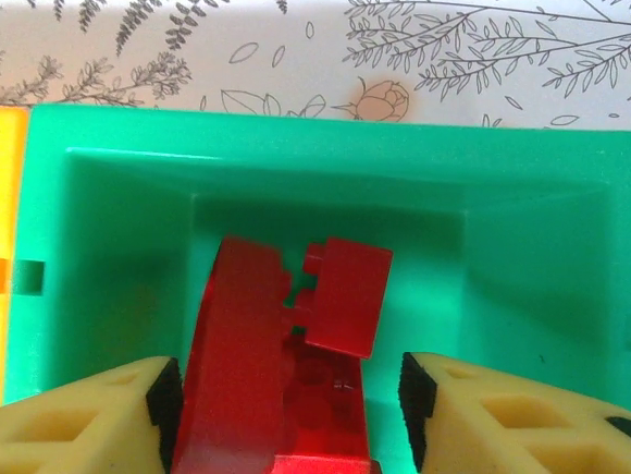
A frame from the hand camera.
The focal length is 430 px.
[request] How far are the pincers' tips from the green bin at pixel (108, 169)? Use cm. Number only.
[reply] 6.2
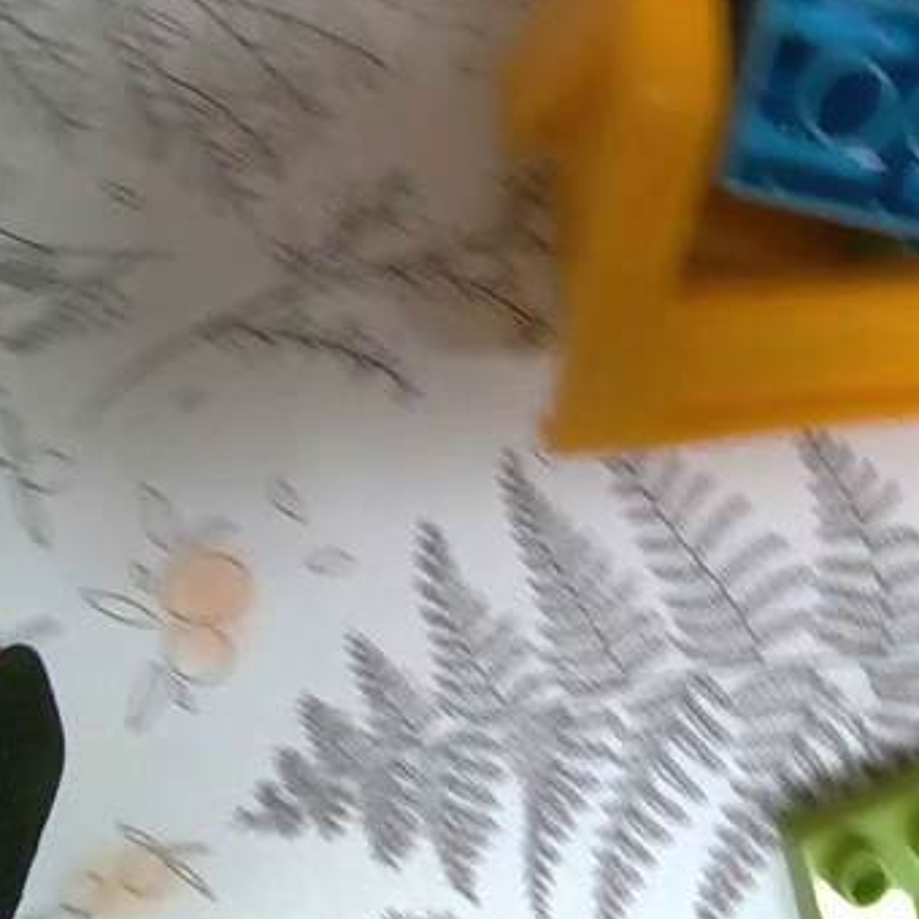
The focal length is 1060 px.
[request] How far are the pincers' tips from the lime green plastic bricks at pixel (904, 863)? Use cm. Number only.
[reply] 12.1
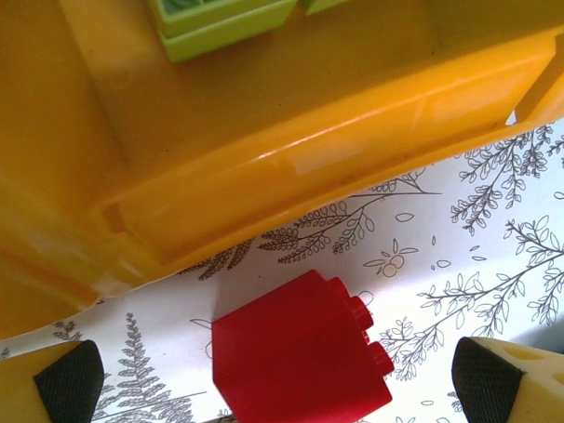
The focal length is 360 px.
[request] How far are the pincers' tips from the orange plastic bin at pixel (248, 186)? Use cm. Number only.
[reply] 4.8
